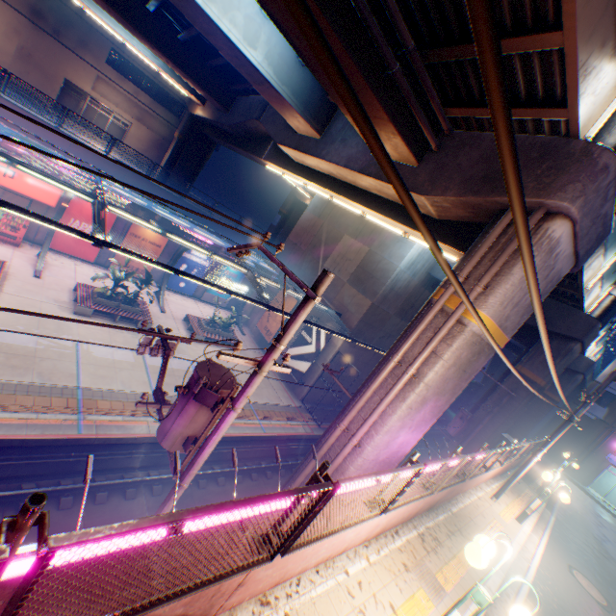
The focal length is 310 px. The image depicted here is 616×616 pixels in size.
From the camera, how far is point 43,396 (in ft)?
37.3

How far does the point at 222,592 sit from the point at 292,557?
3.27ft

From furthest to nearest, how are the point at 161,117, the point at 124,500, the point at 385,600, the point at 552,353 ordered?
the point at 161,117 > the point at 552,353 > the point at 124,500 > the point at 385,600

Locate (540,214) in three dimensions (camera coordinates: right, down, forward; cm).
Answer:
(541, -218, 717)

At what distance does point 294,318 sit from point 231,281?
2466cm

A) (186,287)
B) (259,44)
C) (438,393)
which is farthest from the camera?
(186,287)

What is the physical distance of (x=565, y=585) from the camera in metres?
9.91

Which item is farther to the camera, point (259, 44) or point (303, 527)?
point (259, 44)

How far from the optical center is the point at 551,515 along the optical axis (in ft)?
50.7

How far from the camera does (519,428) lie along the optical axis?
28406mm

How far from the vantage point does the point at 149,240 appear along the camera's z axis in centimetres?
2277

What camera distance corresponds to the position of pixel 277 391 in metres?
22.2

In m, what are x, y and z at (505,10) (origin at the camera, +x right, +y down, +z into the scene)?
(3.59, -5.40, 5.59)

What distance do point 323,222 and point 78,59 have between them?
97.1 feet

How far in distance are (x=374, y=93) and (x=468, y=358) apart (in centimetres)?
730

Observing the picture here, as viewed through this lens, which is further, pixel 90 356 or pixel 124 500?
pixel 90 356

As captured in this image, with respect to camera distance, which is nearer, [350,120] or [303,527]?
[303,527]

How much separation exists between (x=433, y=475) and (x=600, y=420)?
32.9 metres

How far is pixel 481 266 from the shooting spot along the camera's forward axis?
25.8ft

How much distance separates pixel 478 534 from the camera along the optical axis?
4.50 m

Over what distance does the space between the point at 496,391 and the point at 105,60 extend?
45795mm

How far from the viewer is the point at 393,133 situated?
28.2 ft

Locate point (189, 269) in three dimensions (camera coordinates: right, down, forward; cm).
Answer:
(-988, -316, 2559)
